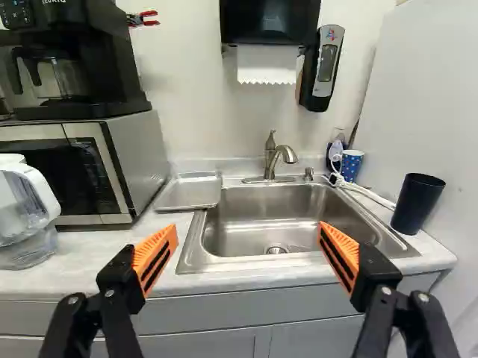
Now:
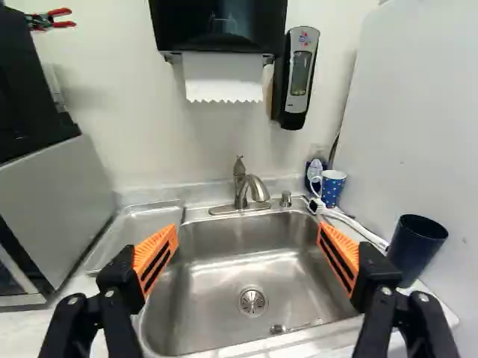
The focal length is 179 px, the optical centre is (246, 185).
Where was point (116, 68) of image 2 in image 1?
[181, 60]
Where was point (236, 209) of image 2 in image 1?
[265, 180]
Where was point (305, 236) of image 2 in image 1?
[324, 205]
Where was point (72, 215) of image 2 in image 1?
[147, 167]
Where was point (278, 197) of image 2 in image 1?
[301, 174]
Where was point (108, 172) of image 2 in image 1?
[165, 144]
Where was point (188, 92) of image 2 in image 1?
[239, 75]
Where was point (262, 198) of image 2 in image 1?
[292, 161]
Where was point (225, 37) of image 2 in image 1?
[271, 33]
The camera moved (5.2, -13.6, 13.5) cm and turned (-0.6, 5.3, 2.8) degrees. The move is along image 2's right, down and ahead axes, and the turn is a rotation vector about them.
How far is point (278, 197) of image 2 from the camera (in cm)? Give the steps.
In image 1: (301, 174)
Lens distortion: small
Corrected for the turn = (301, 174) rotated by (0.6, -5.3, -2.8) degrees = (283, 170)
Disparity in y = 170 - 197 = -27 px
Pixels from centre = 170 - 185 = -15 px
Depth = (focal length × move down - pixels from centre × move ahead) / disparity = (179 × (-13.6) - (-15) × 13.5) / (-27) = (-2434.4 - (-202.5)) / (-27) = -2231.9 / (-27) = 82.7 cm
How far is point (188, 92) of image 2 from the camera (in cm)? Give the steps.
In image 1: (239, 75)
Lens distortion: small
Corrected for the turn = (239, 75) rotated by (0.6, -5.3, -2.8) degrees = (217, 72)
Disparity in x = 217 - 188 = 29 px
Pixels from centre = 217 - 246 = -29 px
Depth = (focal length × move right - pixels from centre × move ahead) / disparity = (179 × 5.2 - (-29) × 13.5) / 29 = (930.8 - (-391.5)) / 29 = 1322.3 / 29 = 45.6 cm
